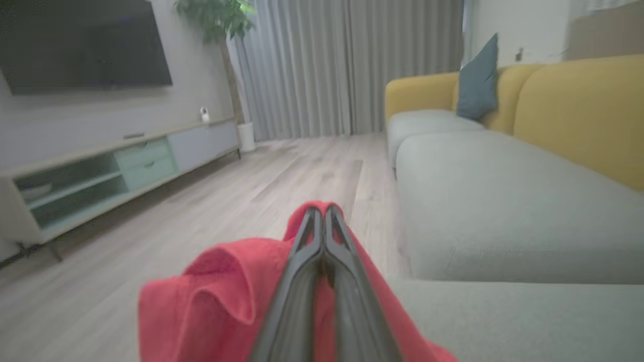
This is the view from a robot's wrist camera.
### what is distance between the spot at [306, 107] and the TV cabinet at pixel [101, 170]
Report lengths in m. Digits only.
2.62

### The TV cabinet at pixel [101, 170] is how far from the camera? Report lengths in m. Digits only.
1.56

### Determine whether the spot at [405, 70] is positioned farther from the camera than the spot at [160, 175].
yes

### Kindly provide the distance between the spot at [405, 70] and the spot at [276, 32]. Report lengths in m. Digits only.
1.80

### whats closer to the camera the spot at [276, 32] or the spot at [93, 124]
spot at [93, 124]

### Which object lies further away from the lens, the spot at [104, 84] or the spot at [306, 107]?
spot at [306, 107]

### Tell me the distance from the viewpoint to the spot at [114, 110]. Report lengths in m. Digits only.
1.85

### I'd like to know the distance between the spot at [104, 84] and the spot at [160, 175]. Report lengths in m. Digits only.
0.74

